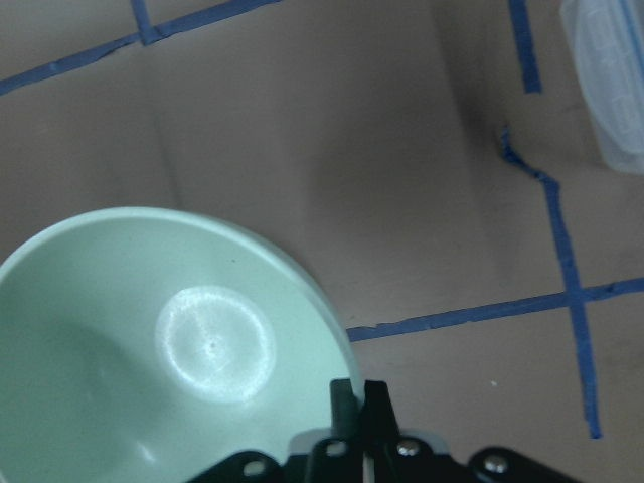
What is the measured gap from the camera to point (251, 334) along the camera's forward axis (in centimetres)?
20.0

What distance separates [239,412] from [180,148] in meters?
0.202

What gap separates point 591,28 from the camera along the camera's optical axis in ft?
0.911

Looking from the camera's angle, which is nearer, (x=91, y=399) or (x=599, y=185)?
(x=91, y=399)

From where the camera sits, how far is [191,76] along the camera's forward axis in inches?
12.72

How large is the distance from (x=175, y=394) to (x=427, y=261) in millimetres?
182

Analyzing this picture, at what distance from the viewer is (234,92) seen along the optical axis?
0.320 metres

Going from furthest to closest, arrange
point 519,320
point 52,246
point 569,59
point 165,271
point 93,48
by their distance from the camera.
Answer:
point 93,48, point 519,320, point 569,59, point 165,271, point 52,246

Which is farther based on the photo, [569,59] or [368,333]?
[368,333]

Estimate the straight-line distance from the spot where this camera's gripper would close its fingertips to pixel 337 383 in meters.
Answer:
0.016

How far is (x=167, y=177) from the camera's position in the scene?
0.337 meters

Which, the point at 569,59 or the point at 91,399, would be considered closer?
the point at 91,399

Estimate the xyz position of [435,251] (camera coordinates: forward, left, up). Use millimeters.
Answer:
(314, -72, -9)

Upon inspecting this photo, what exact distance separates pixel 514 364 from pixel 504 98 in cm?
17.7

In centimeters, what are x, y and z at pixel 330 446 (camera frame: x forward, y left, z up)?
(11.4, -0.1, -5.1)

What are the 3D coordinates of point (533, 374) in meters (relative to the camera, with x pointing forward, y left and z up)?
(0.315, -0.140, -0.093)

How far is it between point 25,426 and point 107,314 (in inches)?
1.84

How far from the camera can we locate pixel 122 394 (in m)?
0.195

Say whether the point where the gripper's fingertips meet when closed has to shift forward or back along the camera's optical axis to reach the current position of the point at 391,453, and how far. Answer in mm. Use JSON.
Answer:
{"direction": "back", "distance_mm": 49}

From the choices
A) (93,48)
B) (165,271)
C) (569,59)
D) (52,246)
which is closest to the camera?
(52,246)

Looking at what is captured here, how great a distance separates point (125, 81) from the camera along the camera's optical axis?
33.2 cm

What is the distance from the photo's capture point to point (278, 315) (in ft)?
0.616

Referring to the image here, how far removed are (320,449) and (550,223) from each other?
243 millimetres

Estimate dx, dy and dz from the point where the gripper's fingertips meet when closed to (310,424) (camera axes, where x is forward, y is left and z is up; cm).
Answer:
(2.3, 1.8, -1.3)

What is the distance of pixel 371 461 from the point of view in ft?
0.410

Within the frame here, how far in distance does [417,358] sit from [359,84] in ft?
0.630

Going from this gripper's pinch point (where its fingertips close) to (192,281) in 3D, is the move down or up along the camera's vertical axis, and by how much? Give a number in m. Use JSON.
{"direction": "up", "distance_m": 0.042}
